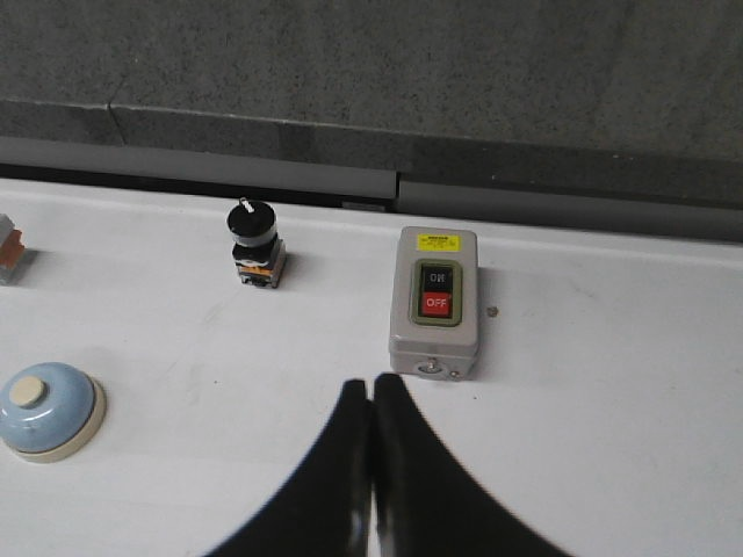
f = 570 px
Q1. What's the real length of the grey switch box at (434,341), longest dimension?
1) 7.3 in 2) 4.3 in
A1. 2

Q2. Hey, how wide's the grey switch box at (434,341)?
1) 1.5 in 2) 0.9 in 3) 0.6 in 4) 2.2 in
A2. 4

